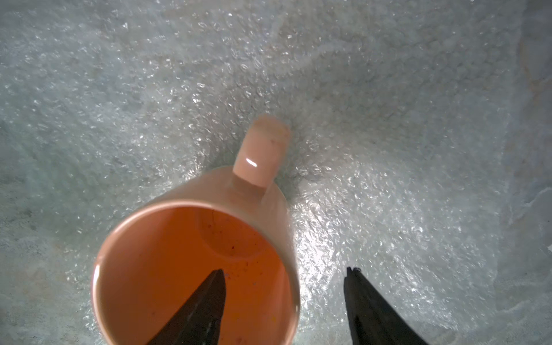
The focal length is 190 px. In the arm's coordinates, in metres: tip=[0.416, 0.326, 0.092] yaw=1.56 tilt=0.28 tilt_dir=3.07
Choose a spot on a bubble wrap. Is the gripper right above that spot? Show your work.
Bubble wrap: pixel (136, 85)
Where the gripper would land: (282, 281)
Offset right in the picture ~ -0.114 m
Offset up in the picture ~ 0.100 m
Picture right, in the arm's axes = (cos(yaw), sin(yaw)) = (cos(1.56), sin(1.56)) = (0.011, 1.000)
Picture up, in the arm's axes = (-sin(yaw), cos(yaw)) = (-1.000, 0.011)
Move = offset right * picture right + offset up * picture up = -0.114 * (0.011, 1.000) + 0.100 * (-1.000, 0.011) = (-0.101, -0.113) m
Goal = tip + move = (0.416, 0.326) + (-0.101, -0.113) = (0.315, 0.213) m
Distance to move = sqrt((-0.101)**2 + (-0.113)**2) = 0.152 m
Lined up (within 0.02 m)? 0.152 >= 0.02, so no
